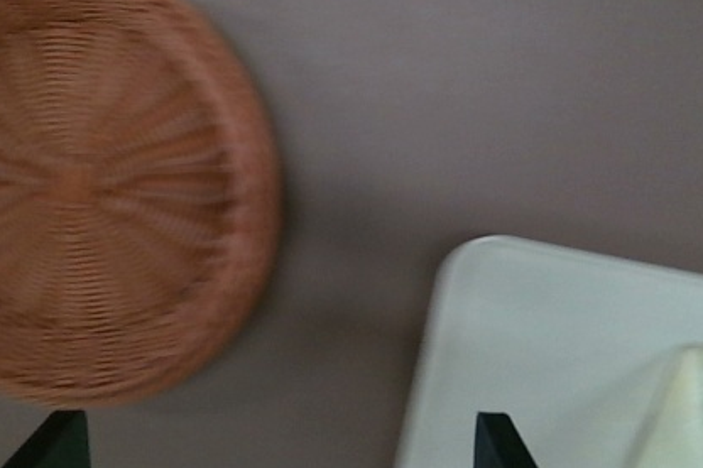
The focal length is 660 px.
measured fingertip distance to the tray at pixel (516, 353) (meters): 0.32
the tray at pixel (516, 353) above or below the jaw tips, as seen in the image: above
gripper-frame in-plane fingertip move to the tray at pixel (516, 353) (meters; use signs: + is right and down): [0.14, 0.09]
